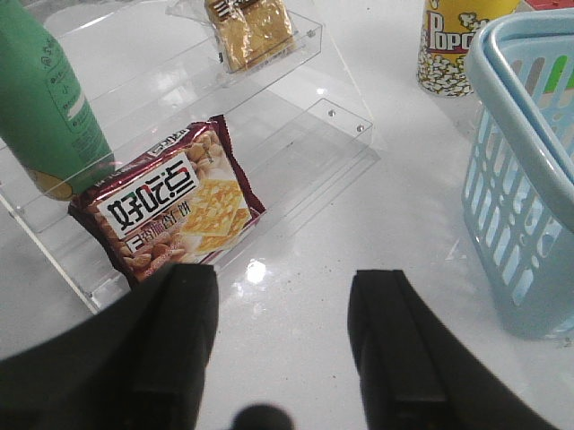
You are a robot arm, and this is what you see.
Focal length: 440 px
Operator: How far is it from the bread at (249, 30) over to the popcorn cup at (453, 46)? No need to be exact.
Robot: roughly 251 millimeters
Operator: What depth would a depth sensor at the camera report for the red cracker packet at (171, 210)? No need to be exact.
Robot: roughly 370 millimeters
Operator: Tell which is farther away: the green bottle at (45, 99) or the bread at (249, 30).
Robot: the bread
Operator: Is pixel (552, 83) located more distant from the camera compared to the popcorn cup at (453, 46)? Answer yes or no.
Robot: no
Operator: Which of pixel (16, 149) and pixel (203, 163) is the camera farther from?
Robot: pixel (203, 163)
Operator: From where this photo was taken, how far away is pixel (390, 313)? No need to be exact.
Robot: roughly 94 millimeters
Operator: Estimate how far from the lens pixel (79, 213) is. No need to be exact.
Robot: roughly 330 millimeters
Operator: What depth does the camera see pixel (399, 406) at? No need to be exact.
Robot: roughly 71 millimeters
